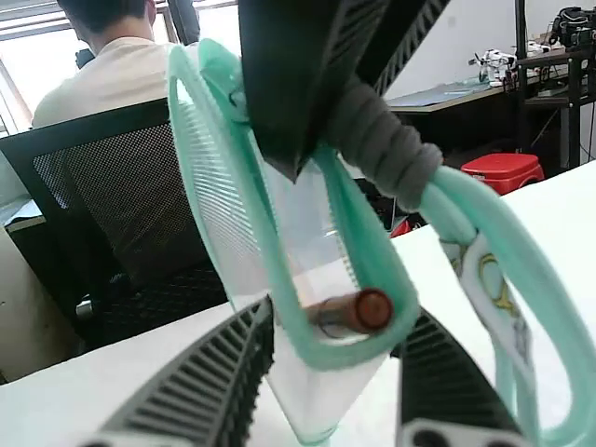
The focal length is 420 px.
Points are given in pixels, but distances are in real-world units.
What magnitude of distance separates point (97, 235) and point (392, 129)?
0.671 m

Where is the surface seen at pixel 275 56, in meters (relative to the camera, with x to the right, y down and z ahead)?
(-0.005, -0.034, 0.085)

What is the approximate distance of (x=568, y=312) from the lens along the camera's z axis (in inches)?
3.95

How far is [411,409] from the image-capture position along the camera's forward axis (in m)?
0.085

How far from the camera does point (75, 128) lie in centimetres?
59.8

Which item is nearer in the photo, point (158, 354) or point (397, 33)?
point (397, 33)

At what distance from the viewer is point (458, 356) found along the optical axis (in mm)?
96

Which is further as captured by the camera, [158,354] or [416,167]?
[158,354]

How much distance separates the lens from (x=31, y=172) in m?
0.603

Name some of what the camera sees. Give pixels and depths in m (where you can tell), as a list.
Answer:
- mint pouch (234,224)
- pen (358,312): 0.099 m
- white table (568,214)

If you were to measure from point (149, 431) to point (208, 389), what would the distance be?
1.4 cm

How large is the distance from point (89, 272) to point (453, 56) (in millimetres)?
2558

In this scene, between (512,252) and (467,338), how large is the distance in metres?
0.250

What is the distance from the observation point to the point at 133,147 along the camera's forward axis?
630 millimetres

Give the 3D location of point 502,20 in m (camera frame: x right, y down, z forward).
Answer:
(1.216, -1.213, 2.509)

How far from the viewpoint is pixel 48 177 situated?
61.4 cm

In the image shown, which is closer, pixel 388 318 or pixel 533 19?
pixel 388 318

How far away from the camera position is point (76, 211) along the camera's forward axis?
2.132 ft
